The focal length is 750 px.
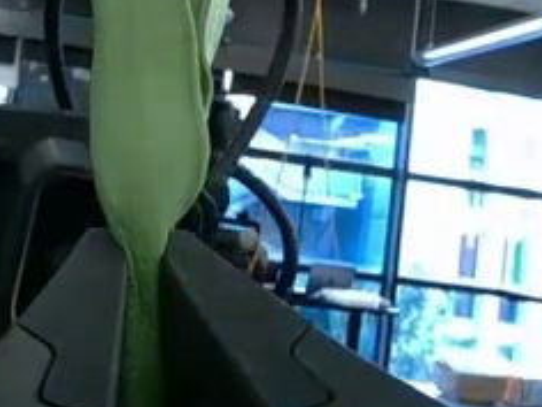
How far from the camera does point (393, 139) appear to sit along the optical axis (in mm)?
5206

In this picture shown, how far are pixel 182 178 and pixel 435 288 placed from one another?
525.3cm

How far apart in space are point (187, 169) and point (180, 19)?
0.84 inches

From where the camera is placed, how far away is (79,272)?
0.289 ft

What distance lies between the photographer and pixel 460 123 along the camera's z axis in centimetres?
533.2

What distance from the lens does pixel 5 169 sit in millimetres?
235

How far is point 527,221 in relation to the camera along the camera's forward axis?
5.41m

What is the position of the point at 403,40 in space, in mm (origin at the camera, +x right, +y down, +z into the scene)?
(831, -1081, 5193)

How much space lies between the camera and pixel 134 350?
96mm

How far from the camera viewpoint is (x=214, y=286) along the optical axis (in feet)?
0.29

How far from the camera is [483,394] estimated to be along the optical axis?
5043mm

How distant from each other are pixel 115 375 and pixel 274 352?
0.049 feet

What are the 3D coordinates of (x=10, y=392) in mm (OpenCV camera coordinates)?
(-21, 16, 60)

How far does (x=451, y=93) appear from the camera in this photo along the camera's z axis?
532.3 centimetres

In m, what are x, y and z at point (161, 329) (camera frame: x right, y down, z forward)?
(-0.014, 0.016, 0.096)
